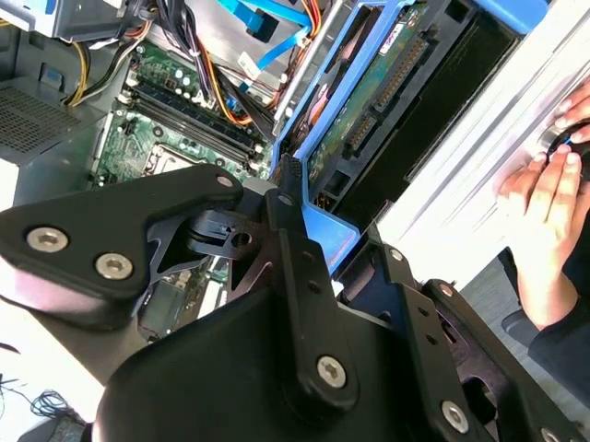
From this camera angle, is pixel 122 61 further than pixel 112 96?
No

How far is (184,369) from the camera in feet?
0.199

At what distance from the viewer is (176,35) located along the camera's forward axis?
0.303 metres

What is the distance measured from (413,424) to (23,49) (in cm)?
47.7

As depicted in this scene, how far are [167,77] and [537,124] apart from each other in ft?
1.360

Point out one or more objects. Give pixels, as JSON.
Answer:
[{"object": "disk", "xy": [368, 101]}]

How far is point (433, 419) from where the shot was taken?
65mm

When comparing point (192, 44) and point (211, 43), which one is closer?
point (192, 44)

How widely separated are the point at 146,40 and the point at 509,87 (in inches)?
15.21

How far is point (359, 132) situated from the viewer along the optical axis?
0.134 meters

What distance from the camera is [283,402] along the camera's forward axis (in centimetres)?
6.4

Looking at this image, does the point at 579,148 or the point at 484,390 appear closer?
the point at 484,390

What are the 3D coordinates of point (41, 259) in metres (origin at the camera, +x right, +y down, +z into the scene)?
(-0.043, 0.007, 0.062)

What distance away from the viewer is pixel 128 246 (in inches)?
2.90

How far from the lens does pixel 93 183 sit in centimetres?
43.9

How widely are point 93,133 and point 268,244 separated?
0.372 metres

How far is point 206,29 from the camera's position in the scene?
36.8cm

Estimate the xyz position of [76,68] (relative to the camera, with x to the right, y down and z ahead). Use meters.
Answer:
(-0.229, -0.158, 0.380)
